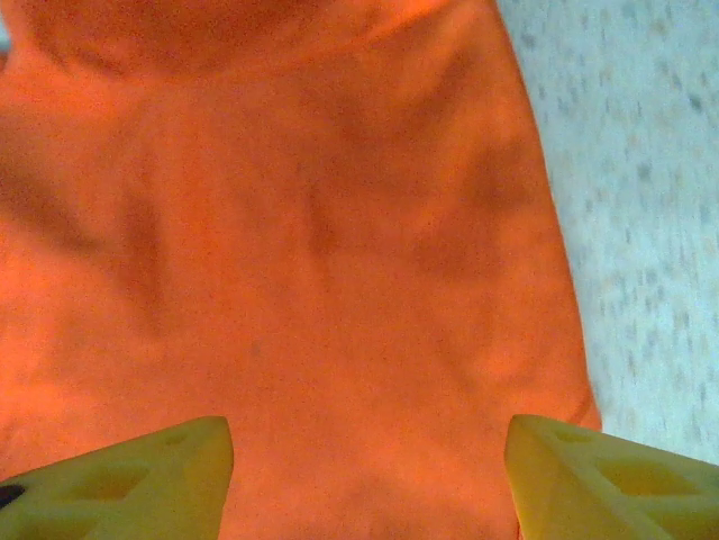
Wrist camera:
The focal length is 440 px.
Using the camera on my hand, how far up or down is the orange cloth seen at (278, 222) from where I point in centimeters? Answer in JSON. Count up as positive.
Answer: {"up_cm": 1.6}
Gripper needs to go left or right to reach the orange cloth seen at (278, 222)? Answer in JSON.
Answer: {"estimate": "left"}
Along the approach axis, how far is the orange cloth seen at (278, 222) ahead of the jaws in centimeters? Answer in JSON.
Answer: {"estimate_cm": 8.9}
